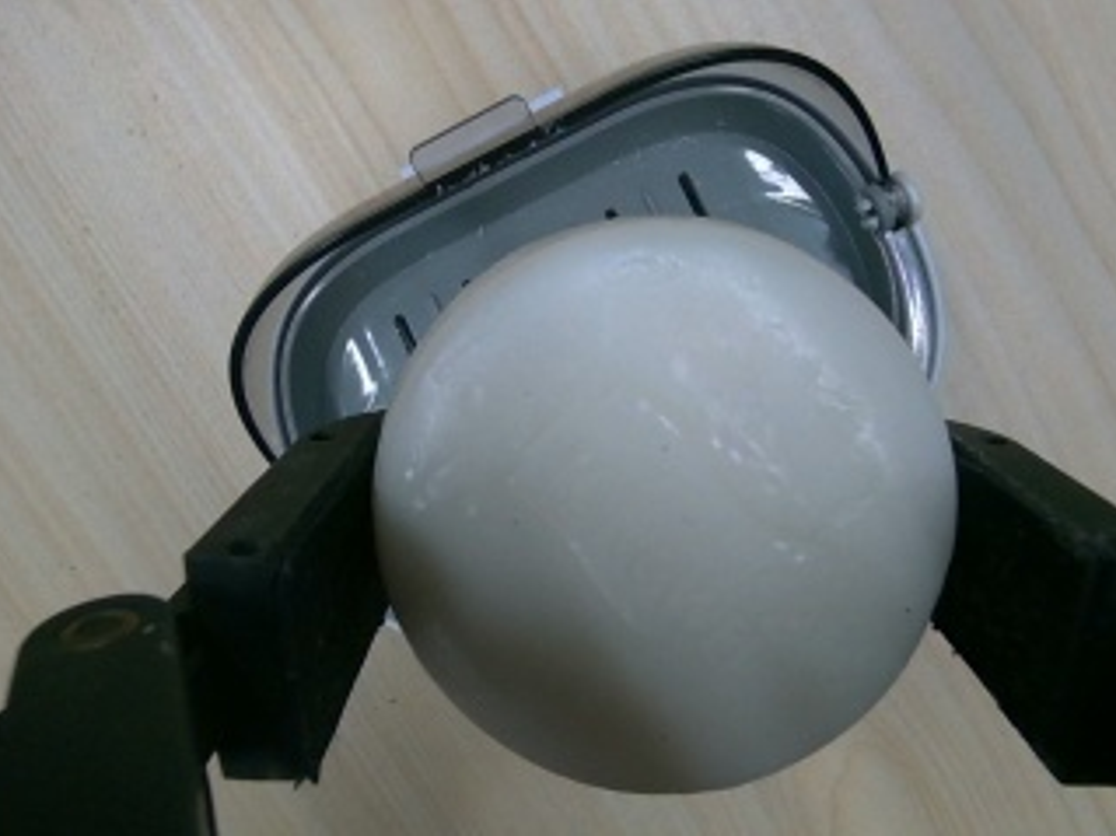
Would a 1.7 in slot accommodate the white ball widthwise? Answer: nope
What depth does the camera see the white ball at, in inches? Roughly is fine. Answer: 3 in
